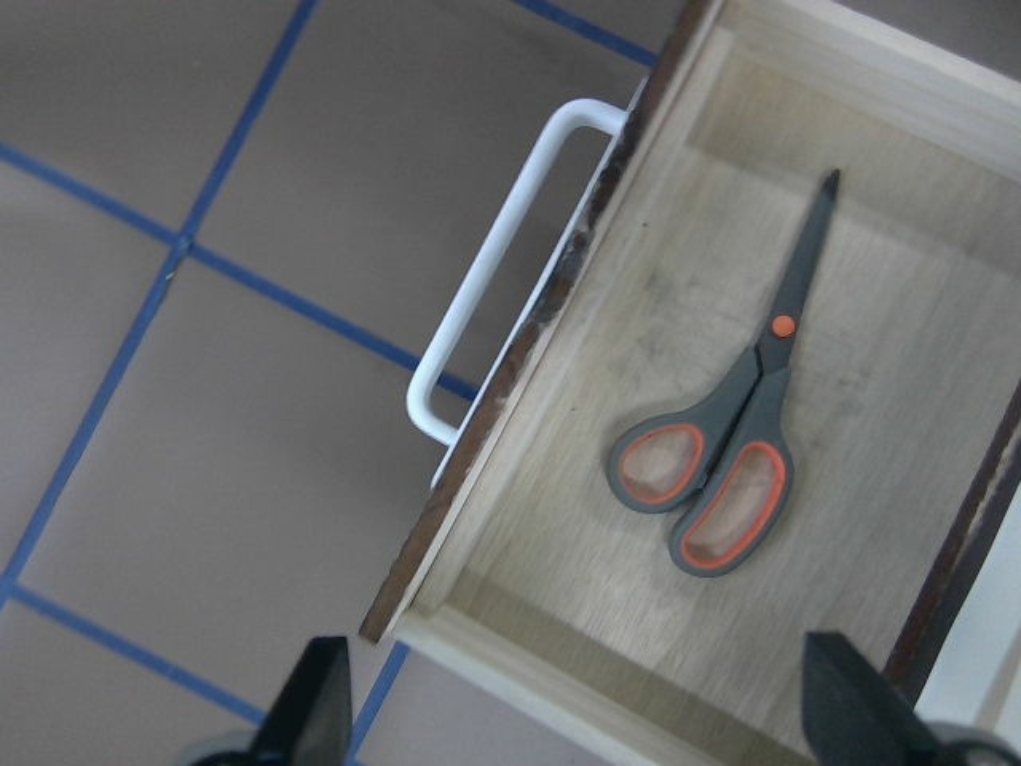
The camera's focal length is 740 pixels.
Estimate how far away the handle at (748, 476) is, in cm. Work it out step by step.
True size ≈ 3.3 cm
Endpoints: (721, 460), (786, 498)
Apparent size = √((786 − 721)² + (498 − 460)²) = 75 px
Depth = focal length × true size / apparent size = 740 × 3.3 / 75 = 32.6 cm
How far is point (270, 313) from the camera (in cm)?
47.0
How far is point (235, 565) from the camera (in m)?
0.46
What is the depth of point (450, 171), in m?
0.47
